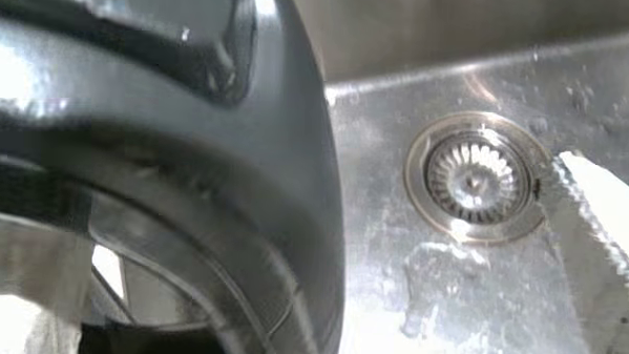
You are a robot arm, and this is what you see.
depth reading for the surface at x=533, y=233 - 53.2 cm
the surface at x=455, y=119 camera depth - 57.6 cm
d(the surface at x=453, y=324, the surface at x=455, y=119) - 17.3 cm
